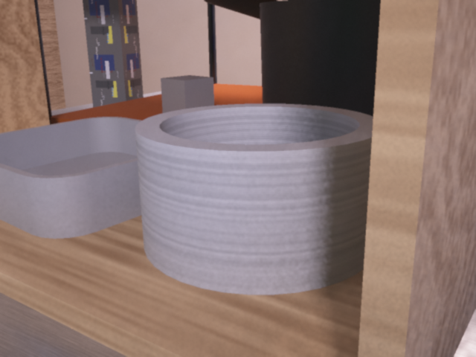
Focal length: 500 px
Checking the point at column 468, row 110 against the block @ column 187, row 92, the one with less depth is the point at column 468, row 110.
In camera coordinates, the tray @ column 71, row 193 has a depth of 8.1in.
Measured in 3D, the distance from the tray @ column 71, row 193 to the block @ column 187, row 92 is 9.7in.
